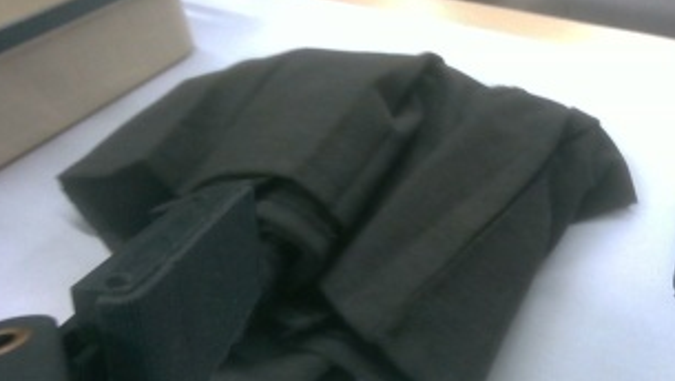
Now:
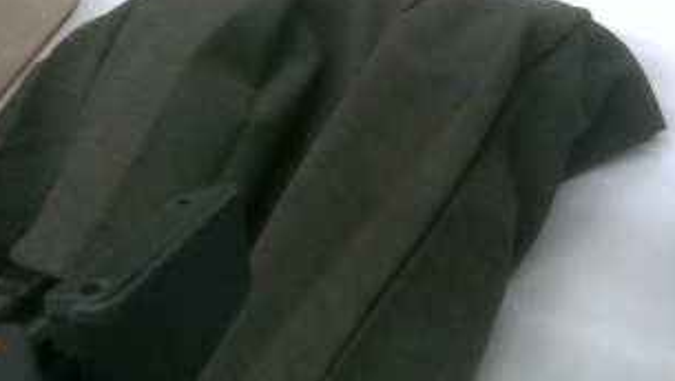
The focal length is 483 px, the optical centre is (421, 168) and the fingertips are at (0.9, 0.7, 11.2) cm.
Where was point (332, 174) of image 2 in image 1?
[445, 169]
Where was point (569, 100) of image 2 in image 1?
[585, 166]
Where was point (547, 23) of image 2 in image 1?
[578, 119]
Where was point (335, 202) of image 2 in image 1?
[445, 185]
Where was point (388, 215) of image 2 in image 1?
[478, 199]
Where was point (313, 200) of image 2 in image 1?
[432, 181]
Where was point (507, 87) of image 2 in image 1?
[553, 147]
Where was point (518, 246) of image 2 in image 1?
[550, 243]
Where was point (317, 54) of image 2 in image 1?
[422, 113]
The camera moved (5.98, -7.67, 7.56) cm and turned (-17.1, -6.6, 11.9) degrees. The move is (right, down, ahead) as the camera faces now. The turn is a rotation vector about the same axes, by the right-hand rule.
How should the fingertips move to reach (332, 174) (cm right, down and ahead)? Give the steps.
In image 1: (445, 169)
Lens distortion: small
Without the rotation = (445, 169) rotated by (17.1, 6.6, -11.9) degrees = (488, 9)
Shift in y = 9 - 174 = -165 px
Pixels from centre = 9 - 168 = -159 px
Depth = (focal length * move down - pixels from centre * move ahead) / shift = (483 * (-7.67) - (-159) * 7.56) / (-165) = (-3704.61 - (-1202.04)) / (-165) = -2502.57 / (-165) = 15.2 cm
Right of the camera = (x - centre x) * depth / focal length = (332 - 421) * 15.2 / 483 = -2.8 cm
Down from the camera = (y - centre y) * depth / focal length = (174 - 168) * 15.2 / 483 = 0.2 cm
From the fingertips = (right, down, depth) - fingertips = (-2.8, 0.2, 15.2) - (0.9, 0.7, 11.2) = (-3.7, -0.5, 4.0) cm
Would the fingertips close on that exact spot? no
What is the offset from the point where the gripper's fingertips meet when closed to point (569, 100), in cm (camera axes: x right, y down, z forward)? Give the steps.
In image 1: (585, 166)
Lens distortion: small
Without the rotation = (585, 166) rotated by (17.1, 6.6, -11.9) degrees = (642, -31)
Shift in y = -31 - 100 = -131 px
Pixels from centre = -31 - 168 = -199 px
Depth = (focal length * move down - pixels from centre * move ahead) / shift = (483 * (-7.67) - (-199) * 7.56) / (-131) = (-3704.61 - (-1504.44)) / (-131) = -2200.17 / (-131) = 16.8 cm
Right of the camera = (x - centre x) * depth / focal length = (569 - 421) * 16.8 / 483 = 5.1 cm
Down from the camera = (y - centre y) * depth / focal length = (100 - 168) * 16.8 / 483 = -2.4 cm
From the fingertips = (right, down, depth) - fingertips = (5.1, -2.4, 16.8) - (0.9, 0.7, 11.2) = (4.2, -3.1, 5.6) cm
Would the fingertips close on that exact spot? no
